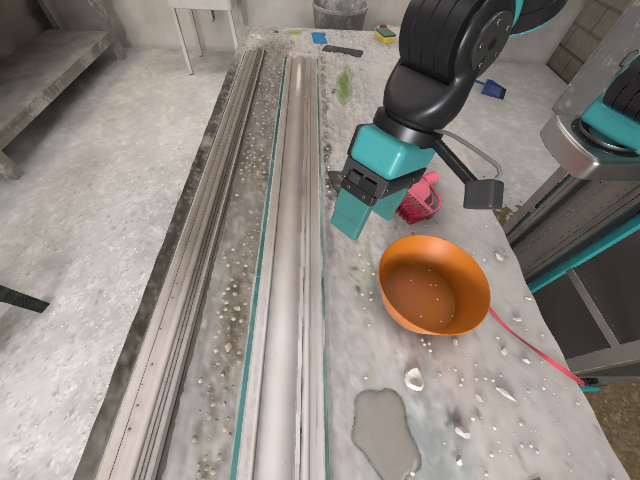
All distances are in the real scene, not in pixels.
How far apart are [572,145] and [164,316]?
2.829 feet

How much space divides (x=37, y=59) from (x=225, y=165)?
2.811m

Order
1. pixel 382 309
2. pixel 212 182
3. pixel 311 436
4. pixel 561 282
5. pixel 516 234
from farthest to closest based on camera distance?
pixel 561 282, pixel 516 234, pixel 212 182, pixel 382 309, pixel 311 436

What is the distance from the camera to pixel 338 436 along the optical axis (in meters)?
0.420

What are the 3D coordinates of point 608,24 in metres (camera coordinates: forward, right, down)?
(2.496, 2.648, -1.978)

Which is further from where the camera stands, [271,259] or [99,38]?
[99,38]

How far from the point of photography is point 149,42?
9.571ft

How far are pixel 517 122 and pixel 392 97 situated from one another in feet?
9.526

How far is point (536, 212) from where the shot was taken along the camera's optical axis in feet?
2.864

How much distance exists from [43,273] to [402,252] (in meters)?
1.820

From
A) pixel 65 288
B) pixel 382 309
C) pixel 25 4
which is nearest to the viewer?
pixel 382 309

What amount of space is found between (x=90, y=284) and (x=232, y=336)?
52.99 inches

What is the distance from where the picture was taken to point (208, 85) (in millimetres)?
2565

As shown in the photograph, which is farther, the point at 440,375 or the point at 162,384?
the point at 440,375

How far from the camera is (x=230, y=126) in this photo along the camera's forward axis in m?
0.849

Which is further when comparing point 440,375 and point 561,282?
point 561,282

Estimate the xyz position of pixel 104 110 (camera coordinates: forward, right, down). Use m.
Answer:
(2.263, -1.793, -1.078)

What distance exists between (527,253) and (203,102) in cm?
259.5

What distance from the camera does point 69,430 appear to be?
3.431ft

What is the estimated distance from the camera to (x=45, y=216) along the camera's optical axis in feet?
5.310

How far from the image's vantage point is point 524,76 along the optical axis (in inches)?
116.33

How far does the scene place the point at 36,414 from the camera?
3.511ft

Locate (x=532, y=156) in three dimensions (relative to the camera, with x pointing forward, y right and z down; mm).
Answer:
(2150, 1680, -660)
